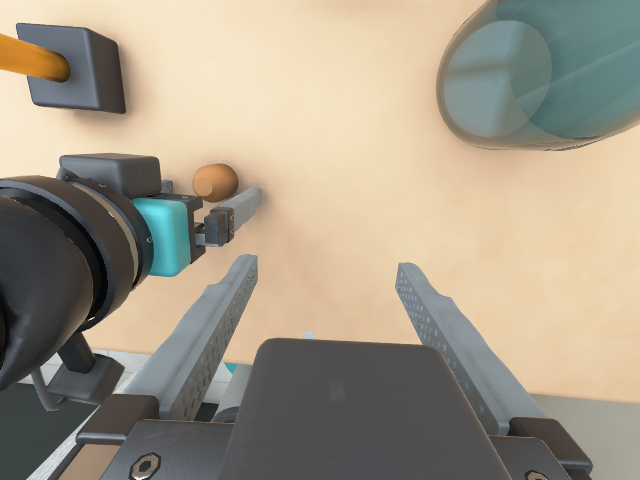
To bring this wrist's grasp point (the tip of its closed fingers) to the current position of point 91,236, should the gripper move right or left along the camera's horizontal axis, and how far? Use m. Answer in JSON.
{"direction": "left", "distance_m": 0.094}

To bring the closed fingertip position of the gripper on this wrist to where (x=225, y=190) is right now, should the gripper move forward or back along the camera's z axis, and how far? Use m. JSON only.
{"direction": "forward", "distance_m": 0.089}

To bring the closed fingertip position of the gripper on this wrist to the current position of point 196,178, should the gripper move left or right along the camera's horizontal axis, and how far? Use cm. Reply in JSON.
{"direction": "left", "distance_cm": 10.9}

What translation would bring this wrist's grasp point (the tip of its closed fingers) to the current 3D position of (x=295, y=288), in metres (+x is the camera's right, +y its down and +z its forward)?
(-0.032, 0.036, 0.152)

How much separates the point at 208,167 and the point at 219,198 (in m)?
0.028

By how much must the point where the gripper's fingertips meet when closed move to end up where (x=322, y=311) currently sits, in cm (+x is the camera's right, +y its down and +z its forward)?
(-0.1, 6.3, 16.0)

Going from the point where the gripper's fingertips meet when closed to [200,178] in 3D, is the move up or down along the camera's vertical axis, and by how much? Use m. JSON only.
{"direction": "up", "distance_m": 0.071}

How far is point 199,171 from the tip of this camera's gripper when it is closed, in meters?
0.156

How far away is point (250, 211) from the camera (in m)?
0.237

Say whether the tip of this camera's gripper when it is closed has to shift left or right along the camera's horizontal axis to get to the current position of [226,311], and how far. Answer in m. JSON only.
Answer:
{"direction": "left", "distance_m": 0.041}

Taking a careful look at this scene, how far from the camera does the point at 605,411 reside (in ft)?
2.318

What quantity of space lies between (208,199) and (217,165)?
3.3 centimetres

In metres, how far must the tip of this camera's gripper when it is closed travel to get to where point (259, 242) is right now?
0.154

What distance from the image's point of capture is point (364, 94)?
0.255 meters

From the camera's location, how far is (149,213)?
0.468 ft

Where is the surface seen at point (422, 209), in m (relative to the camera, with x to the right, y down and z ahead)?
(0.102, -0.030, 0.285)

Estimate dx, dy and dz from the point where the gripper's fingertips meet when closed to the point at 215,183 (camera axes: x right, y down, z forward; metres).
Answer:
(-0.094, -0.067, 0.079)

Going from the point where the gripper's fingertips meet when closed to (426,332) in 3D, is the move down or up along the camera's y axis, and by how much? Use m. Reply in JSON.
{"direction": "down", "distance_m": 0.020}

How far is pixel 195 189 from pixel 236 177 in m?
0.045

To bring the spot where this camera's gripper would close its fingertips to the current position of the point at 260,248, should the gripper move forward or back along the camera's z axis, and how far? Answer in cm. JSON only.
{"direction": "forward", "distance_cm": 13.9}
